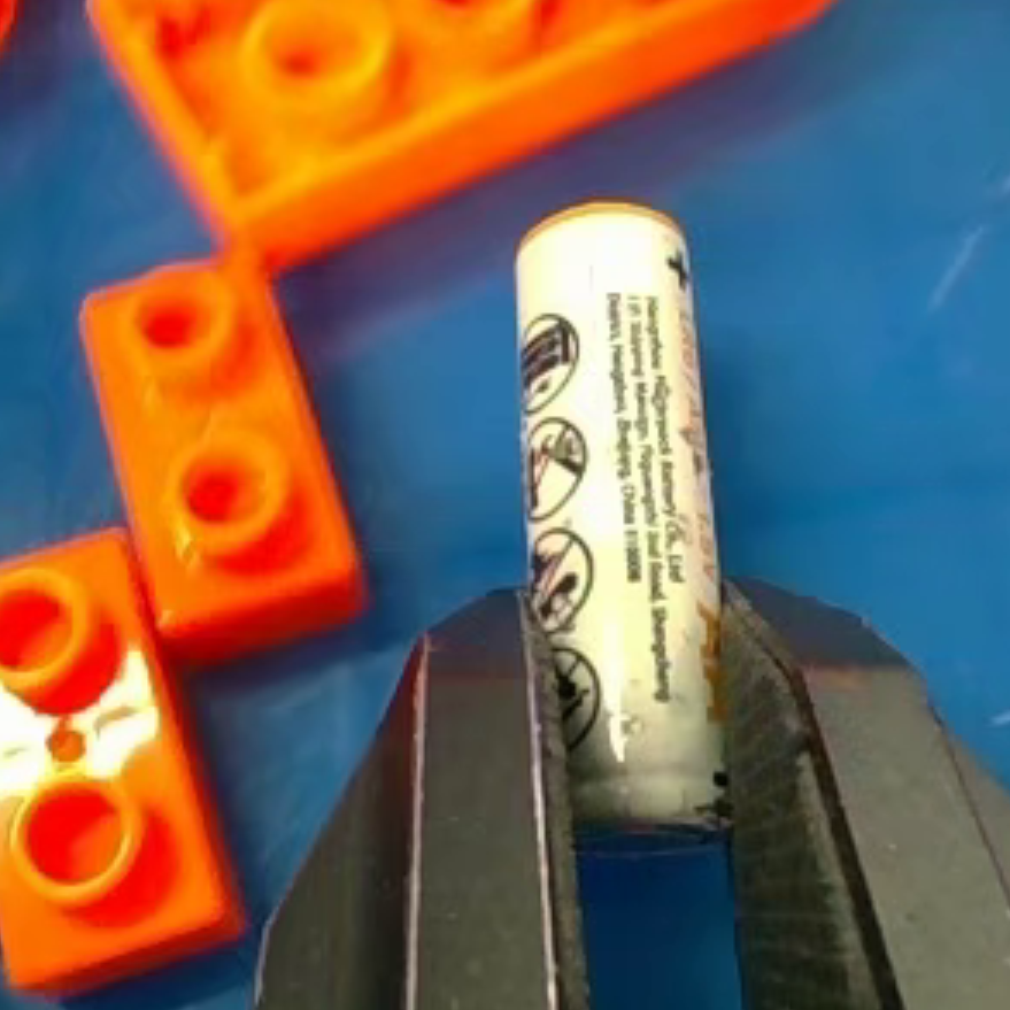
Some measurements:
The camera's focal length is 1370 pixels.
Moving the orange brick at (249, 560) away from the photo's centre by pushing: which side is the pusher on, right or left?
right
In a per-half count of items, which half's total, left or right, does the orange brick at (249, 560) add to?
left
